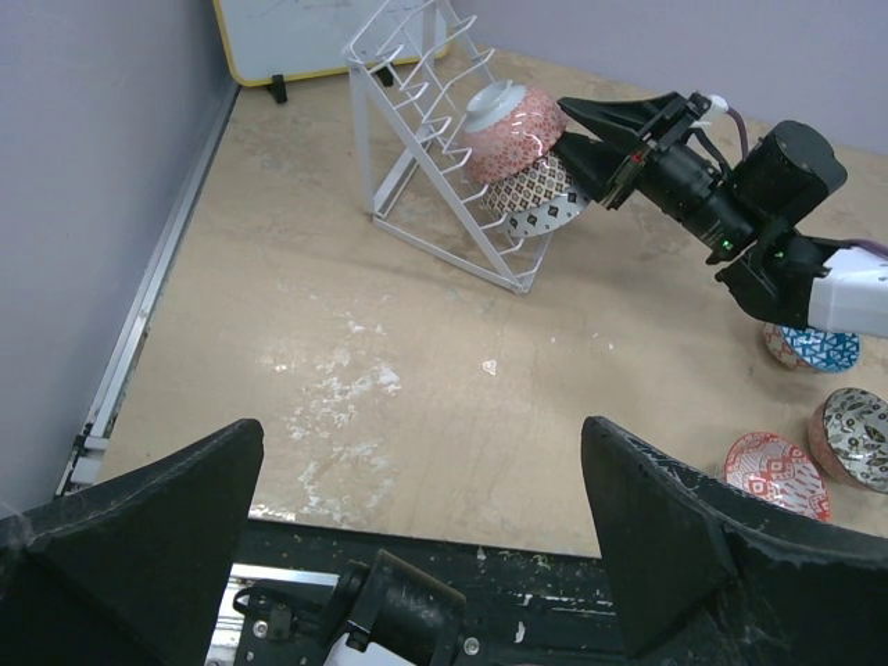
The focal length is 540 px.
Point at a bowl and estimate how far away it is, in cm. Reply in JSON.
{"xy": [849, 426], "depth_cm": 59.8}
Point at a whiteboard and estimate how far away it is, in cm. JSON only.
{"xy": [287, 38], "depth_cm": 63.0}
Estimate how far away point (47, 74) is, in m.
0.38
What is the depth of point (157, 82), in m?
0.53
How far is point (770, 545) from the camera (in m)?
0.06
